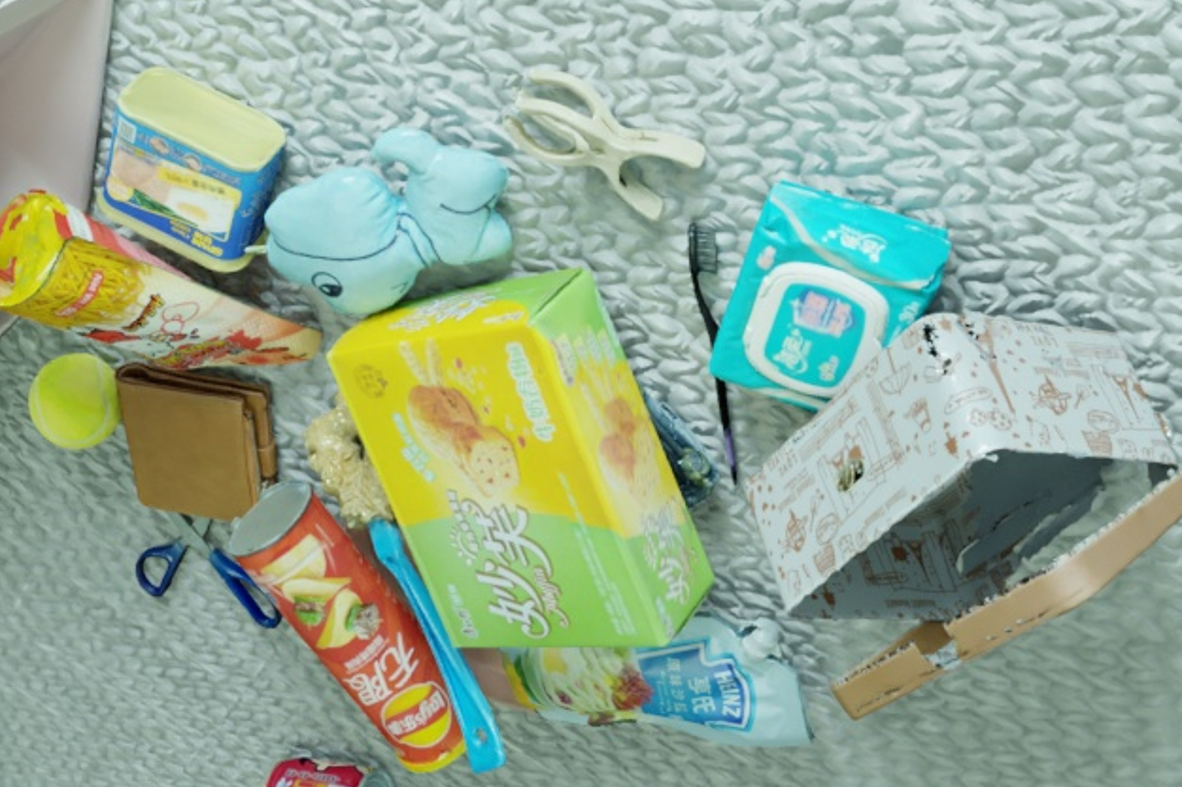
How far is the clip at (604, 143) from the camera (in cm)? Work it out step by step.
Edge pixels: (525, 73), (701, 166)
Physical size: about 10.2 cm
Size in the image = sqrt((701 - 525)^2 + (166 - 73)^2) = 199 px
Focal length: about 1730 px
Distance = focal length * physical size / size in the image = 1730 * 10.2 / 199 = 88.7 cm
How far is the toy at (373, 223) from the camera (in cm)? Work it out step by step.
Edge pixels: (273, 268), (507, 168)
Physical size: about 14.4 cm
Size in the image = sqrt((507 - 273)^2 + (268 - 168)^2) = 254 px
Distance = focal length * physical size / size in the image = 1730 * 14.4 / 254 = 98.1 cm
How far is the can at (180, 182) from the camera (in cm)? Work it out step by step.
Edge pixels: (114, 121), (273, 196)
Physical size: about 10.3 cm
Size in the image = sqrt((273 - 114)^2 + (196 - 121)^2) = 176 px
Distance = focal length * physical size / size in the image = 1730 * 10.3 / 176 = 101.2 cm
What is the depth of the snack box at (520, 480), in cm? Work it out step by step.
Edge pixels: (446, 292), (603, 646)
Physical size: about 22.4 cm
Size in the image = sqrt((603 - 446)^2 + (646 - 292)^2) = 387 px
Distance = focal length * physical size / size in the image = 1730 * 22.4 / 387 = 100.1 cm
